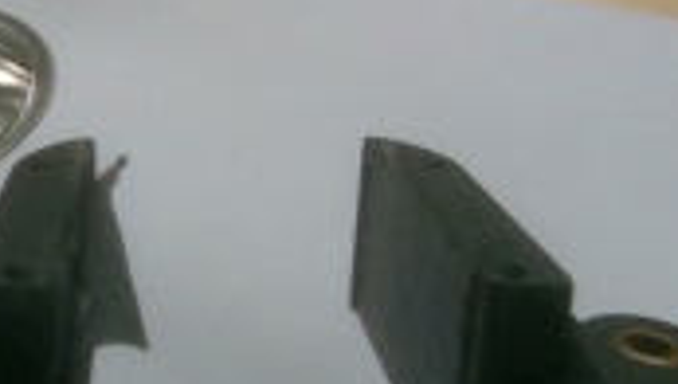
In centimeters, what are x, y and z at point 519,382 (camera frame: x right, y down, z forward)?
(1.5, 1.6, 7.9)

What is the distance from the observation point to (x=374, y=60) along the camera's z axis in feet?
1.308

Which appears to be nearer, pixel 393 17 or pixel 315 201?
pixel 315 201

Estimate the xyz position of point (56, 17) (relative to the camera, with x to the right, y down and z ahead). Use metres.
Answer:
(-0.140, -0.087, 0.404)

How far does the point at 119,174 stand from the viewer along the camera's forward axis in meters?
0.330

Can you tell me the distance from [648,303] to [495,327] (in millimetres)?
255

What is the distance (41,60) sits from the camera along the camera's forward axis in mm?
375

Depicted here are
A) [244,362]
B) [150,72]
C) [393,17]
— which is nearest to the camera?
[244,362]

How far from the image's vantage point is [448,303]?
0.080 meters

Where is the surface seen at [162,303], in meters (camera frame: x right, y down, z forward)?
(-0.061, 0.039, 0.291)

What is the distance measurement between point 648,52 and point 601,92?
4.0 centimetres

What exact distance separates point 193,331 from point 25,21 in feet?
0.672

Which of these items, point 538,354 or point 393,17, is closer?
point 538,354

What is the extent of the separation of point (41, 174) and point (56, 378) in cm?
2.7

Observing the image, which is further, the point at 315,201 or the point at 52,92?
the point at 52,92

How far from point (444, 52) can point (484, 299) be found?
341mm

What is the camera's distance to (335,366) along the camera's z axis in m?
0.282

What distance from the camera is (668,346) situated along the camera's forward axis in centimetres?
7.7

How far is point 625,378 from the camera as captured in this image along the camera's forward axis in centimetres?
7.1

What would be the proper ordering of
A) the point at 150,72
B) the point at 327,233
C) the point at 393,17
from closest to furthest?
the point at 327,233 → the point at 150,72 → the point at 393,17

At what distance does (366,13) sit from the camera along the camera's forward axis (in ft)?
1.396

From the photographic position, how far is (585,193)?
34.8 cm
